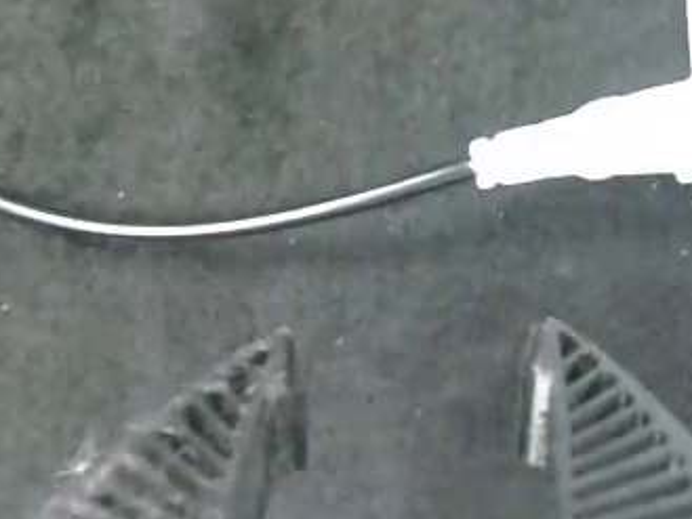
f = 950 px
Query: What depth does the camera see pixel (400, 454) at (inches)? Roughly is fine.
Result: Its depth is about 6 inches.
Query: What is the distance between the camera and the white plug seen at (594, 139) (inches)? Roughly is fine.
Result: Estimated at 6 inches.
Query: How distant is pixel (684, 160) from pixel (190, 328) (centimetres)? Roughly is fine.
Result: About 8 centimetres, straight-line.
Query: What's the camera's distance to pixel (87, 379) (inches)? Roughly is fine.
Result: It's 6 inches away.
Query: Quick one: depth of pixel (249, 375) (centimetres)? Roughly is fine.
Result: Around 12 centimetres.
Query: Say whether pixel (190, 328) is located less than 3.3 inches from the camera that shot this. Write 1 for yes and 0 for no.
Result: 0
